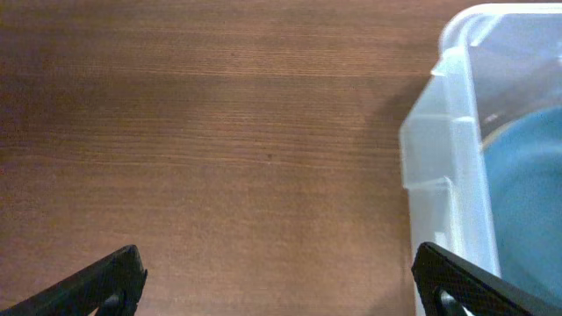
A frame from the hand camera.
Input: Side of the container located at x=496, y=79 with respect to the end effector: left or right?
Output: right
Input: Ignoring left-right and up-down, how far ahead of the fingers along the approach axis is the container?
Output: about 159 mm
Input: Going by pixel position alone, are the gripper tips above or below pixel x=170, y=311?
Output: above
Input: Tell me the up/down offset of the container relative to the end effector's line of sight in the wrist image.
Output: up: 30 mm
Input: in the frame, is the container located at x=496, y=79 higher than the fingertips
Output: yes
